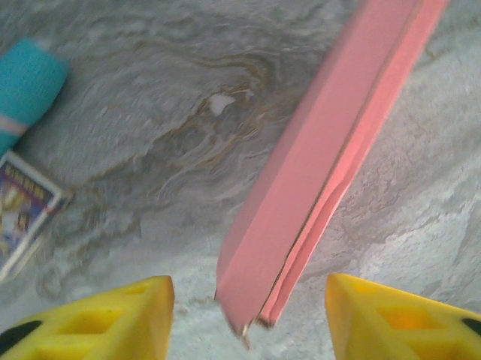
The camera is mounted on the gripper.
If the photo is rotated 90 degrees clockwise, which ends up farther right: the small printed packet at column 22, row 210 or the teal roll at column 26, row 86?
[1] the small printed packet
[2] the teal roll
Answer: [2]
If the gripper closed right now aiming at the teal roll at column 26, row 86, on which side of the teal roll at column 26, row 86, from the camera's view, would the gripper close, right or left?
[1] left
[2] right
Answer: [2]
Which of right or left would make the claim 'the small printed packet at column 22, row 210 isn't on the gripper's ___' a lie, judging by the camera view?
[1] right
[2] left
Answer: [2]
